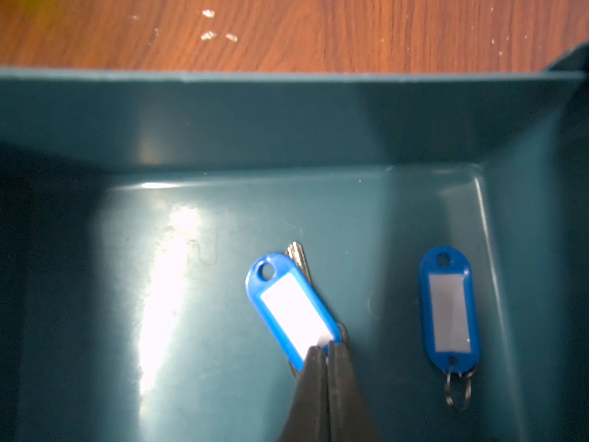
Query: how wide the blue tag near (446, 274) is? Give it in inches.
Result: 0.9 in.
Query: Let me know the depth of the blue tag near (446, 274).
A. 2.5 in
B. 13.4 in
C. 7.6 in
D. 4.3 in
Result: D. 4.3 in
